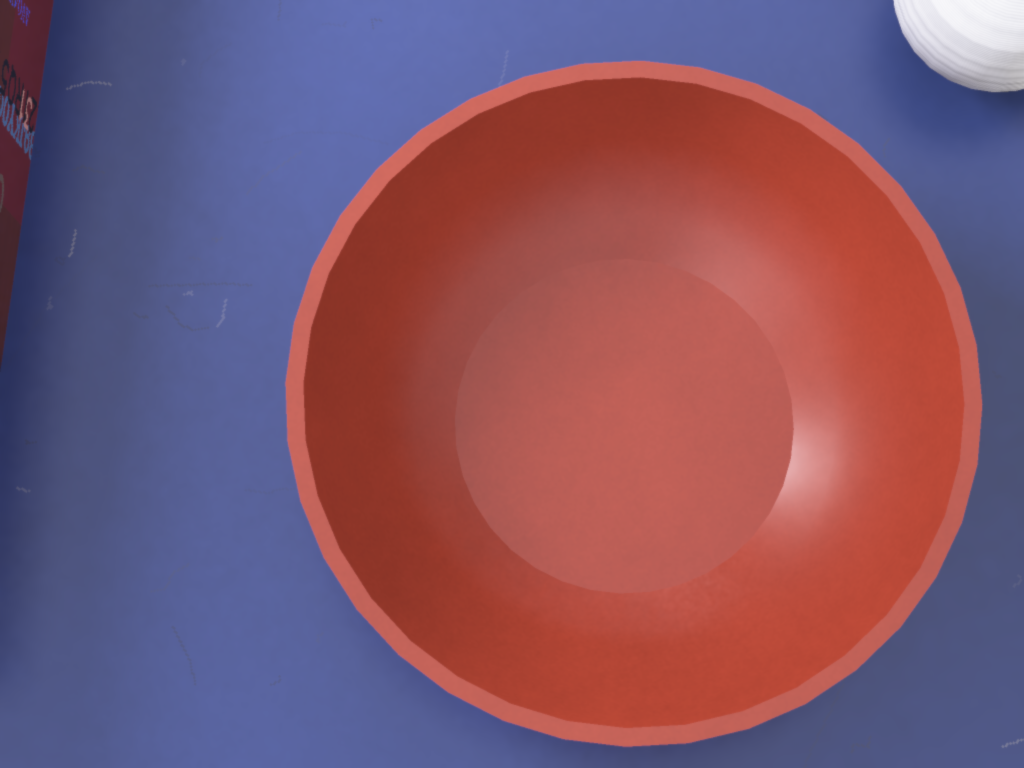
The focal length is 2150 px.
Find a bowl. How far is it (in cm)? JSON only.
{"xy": [633, 403], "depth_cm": 39.5}
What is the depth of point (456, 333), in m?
0.395
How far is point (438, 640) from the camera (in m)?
0.364
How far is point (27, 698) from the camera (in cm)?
39.0
